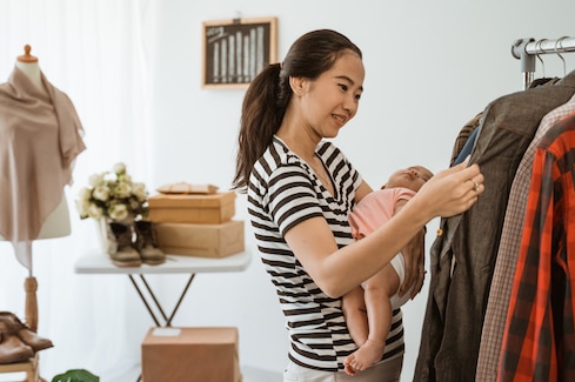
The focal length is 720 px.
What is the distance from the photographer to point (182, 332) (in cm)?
295

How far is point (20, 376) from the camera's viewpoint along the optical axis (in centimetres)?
323

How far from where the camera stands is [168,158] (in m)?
3.99

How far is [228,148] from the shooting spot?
3.86 metres

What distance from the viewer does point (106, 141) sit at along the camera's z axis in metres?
3.75

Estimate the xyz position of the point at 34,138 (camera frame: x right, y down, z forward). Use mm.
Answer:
(-972, -203, 2741)

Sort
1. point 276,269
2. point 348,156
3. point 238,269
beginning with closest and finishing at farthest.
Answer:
point 276,269, point 238,269, point 348,156

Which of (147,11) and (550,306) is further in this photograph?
(147,11)

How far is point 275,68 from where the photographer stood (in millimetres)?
1706

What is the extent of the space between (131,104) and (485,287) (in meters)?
2.89

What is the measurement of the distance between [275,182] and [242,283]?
2453 mm

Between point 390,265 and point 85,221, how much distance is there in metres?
2.43

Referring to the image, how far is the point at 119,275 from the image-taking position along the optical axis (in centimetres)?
392

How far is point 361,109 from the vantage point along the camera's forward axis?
11.4 feet

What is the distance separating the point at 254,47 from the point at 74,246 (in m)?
1.36

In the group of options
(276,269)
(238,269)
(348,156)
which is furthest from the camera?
(348,156)

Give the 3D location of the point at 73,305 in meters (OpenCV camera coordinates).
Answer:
(-1.08, 0.58, 3.61)

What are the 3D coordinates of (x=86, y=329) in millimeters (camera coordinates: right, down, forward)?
(-1043, 719, 3715)

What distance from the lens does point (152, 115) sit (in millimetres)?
4021

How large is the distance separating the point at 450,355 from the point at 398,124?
6.99 feet

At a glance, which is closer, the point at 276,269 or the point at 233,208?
the point at 276,269

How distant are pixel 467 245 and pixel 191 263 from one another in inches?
70.2

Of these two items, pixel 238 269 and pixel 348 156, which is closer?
pixel 238 269
